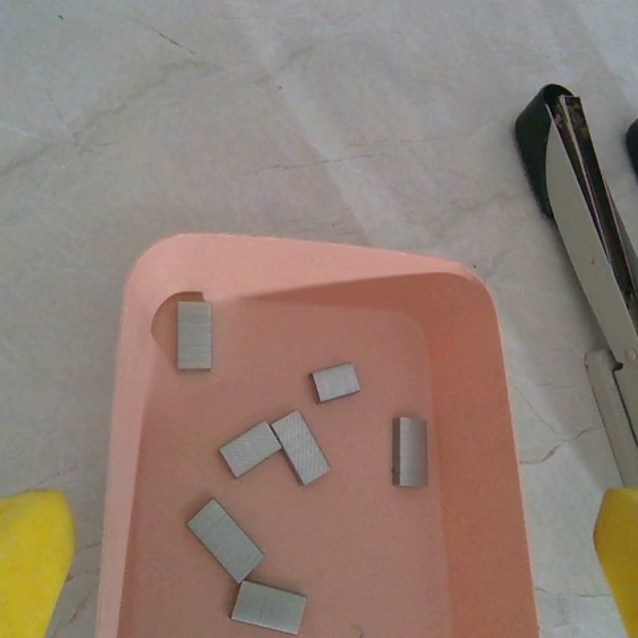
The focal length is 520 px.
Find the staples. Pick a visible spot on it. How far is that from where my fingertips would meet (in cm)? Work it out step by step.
Where the fingertips would meet: pixel (334, 518), depth ≈ 9.3 cm
Staples: pixel (299, 447), depth ≈ 19.5 cm
Forward = object depth - fingertip depth = 19.5 - 9.3 = 10.2 cm
Right of the fingertips ≈ -1.2 cm
Down from the fingertips ≈ 1.2 cm
Total distance = √(forward² + right² + down²) = √(10.2² + (-1.2)² + 1.2²) = 10.3 cm
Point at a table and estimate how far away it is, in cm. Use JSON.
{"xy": [178, 118], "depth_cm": 22.4}
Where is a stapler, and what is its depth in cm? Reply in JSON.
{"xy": [604, 267], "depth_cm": 24.5}
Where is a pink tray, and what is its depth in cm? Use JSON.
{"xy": [311, 262], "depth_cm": 18.6}
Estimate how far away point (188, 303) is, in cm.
19.7
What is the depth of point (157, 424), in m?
0.186
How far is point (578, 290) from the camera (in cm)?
26.9
